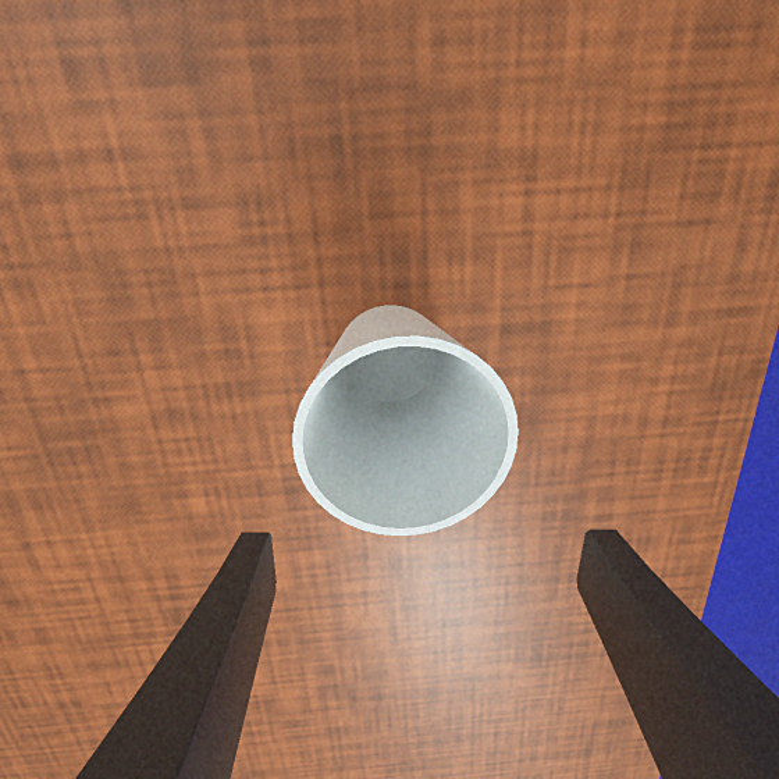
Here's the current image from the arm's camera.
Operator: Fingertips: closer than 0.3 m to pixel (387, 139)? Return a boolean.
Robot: True
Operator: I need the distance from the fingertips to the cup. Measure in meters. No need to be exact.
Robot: 0.11 m
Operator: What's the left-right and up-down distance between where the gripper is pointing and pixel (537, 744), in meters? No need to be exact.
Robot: Right: 0.10 m, then down: 0.29 m
